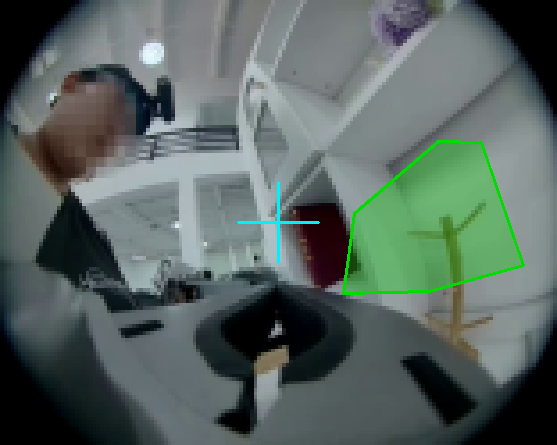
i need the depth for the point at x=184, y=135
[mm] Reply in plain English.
About 1904 mm.
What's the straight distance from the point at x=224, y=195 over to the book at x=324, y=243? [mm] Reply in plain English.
I'd say 2350 mm.
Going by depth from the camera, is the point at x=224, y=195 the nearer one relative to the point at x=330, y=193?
no
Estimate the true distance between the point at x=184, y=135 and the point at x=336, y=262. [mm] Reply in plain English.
I'd say 3048 mm.
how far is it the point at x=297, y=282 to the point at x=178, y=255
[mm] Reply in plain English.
Roughly 4833 mm in a straight line.
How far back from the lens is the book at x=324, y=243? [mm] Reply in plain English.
Around 344 mm.
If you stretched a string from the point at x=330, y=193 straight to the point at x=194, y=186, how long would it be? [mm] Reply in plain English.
That's roughly 1794 mm.
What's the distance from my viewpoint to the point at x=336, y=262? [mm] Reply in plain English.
337 mm or so.
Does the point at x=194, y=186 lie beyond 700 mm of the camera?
yes
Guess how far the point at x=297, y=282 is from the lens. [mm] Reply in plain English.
377 mm or so.
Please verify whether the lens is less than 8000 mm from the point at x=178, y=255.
yes
